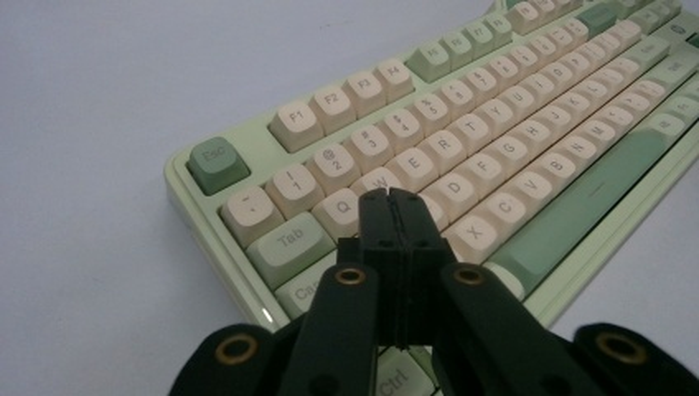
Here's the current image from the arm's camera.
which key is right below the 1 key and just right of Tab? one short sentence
The Q key is just right of Tab, below the 1 key.

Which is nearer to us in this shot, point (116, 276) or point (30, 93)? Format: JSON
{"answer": "point (116, 276)"}

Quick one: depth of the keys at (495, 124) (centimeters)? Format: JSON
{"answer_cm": 16.9}

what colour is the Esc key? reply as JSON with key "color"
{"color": "green"}

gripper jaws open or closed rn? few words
closed, tips together

